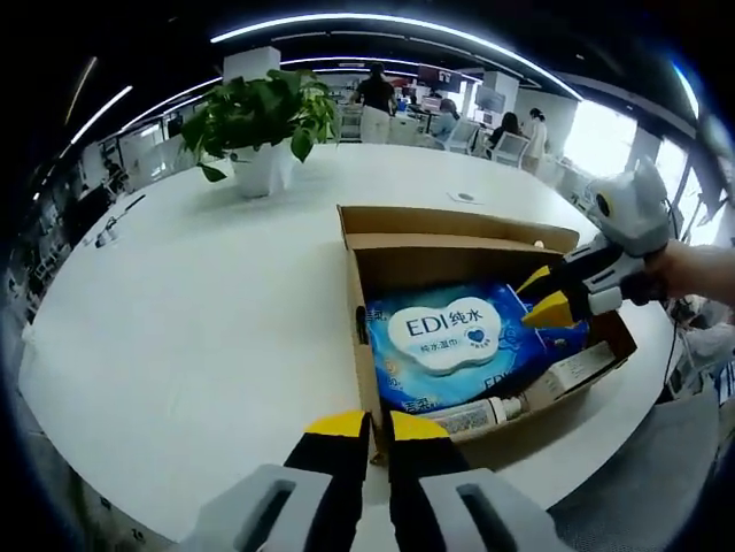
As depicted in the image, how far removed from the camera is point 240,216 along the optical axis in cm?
40.3

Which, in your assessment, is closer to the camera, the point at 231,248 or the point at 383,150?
the point at 231,248

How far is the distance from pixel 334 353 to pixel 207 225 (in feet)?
1.29

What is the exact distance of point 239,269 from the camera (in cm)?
30.0

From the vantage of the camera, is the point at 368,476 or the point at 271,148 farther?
the point at 271,148

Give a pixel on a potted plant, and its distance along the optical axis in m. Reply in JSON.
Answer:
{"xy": [262, 127], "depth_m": 0.318}

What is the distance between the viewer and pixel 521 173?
935 mm

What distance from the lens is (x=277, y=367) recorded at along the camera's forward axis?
0.21m

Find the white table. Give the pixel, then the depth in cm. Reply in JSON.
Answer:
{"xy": [207, 309], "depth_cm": 24.7}

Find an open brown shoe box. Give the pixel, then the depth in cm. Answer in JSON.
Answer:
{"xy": [365, 344], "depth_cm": 14.0}

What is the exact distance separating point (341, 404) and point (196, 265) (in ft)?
1.02

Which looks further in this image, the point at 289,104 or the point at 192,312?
the point at 289,104

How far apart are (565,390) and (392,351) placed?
155mm

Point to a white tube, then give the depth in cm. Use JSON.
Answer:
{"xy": [507, 405], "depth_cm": 17.3}

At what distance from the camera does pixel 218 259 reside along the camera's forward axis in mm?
312

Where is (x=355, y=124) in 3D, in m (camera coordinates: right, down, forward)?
(-0.282, -2.115, 2.368)

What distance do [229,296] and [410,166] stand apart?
0.65m

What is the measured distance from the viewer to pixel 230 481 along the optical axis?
13.0 centimetres

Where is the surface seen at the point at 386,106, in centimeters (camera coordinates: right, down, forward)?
(8.4, -209.5, 201.3)

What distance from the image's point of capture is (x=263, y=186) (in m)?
0.45

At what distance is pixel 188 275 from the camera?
11.23 inches
